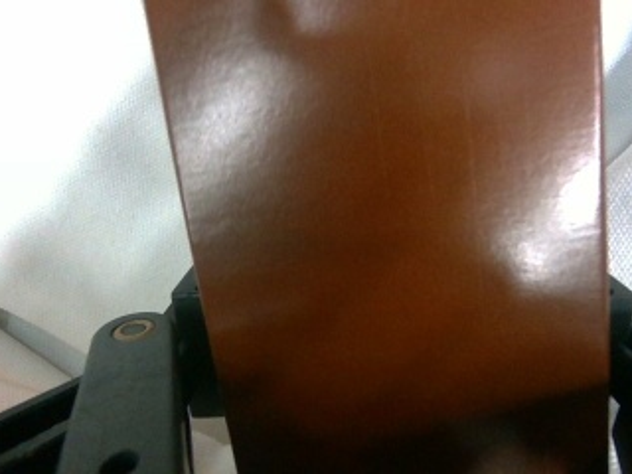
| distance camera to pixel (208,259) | 0.067 m |
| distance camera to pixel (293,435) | 0.072 m |
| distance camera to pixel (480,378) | 0.066 m |
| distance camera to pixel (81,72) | 0.113 m |
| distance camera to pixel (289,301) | 0.067 m |
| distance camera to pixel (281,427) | 0.072 m |
